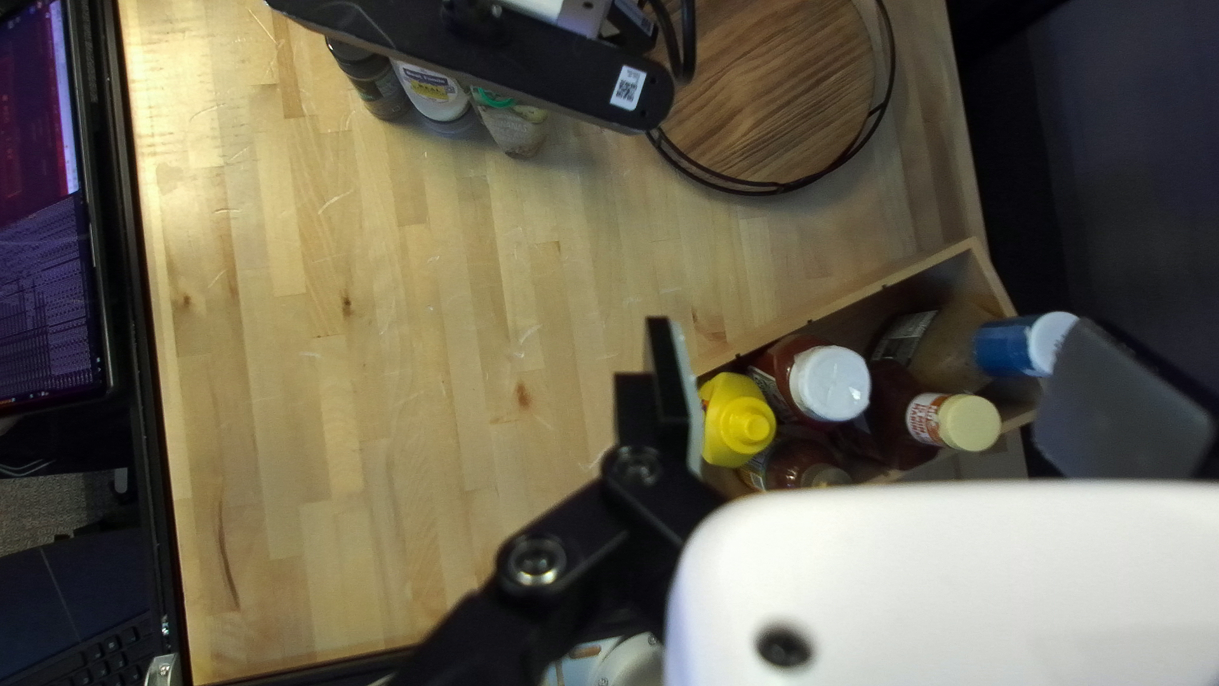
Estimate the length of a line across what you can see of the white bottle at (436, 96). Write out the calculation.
Actual span ≈ 5.4 cm
Endpoints: (401, 85), (468, 107)
Apparent span = sqrt((468 - 401)^2 + (107 - 85)^2) = 71 px
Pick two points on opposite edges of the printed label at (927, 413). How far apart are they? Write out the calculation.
Actual span ≈ 3.4 cm
Endpoints: (925, 443), (929, 393)
Apparent span = sqrt((929 - 925)^2 + (443 - 393)^2) = 50 px
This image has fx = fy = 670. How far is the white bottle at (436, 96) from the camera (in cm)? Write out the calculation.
Depth = focal length * actual span / apparent span = 670 * 5.4 / 71 = 51.0 cm
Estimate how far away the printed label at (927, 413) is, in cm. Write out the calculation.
Depth = focal length * actual span / apparent span = 670 * 3.4 / 50 = 45.6 cm
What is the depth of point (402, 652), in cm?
56.8
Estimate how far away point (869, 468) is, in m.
0.519
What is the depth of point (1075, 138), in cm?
72.1
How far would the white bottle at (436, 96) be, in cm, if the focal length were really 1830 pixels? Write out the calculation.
Depth = focal length * actual span / apparent span = 1830 * 5.4 / 71 = 139.2 cm
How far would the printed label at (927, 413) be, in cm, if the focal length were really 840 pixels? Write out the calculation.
Depth = focal length * actual span / apparent span = 840 * 3.4 / 50 = 57.1 cm
